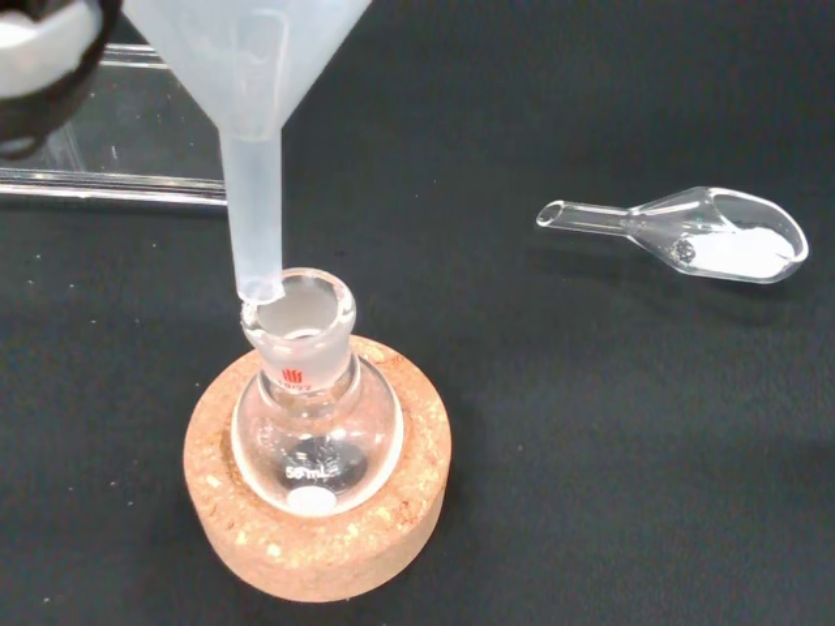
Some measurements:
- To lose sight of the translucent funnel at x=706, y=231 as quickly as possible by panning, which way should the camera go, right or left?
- Left
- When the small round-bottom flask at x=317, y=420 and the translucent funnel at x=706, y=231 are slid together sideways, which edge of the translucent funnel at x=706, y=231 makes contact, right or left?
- Left
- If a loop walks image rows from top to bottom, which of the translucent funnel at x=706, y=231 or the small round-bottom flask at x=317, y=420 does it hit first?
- The translucent funnel
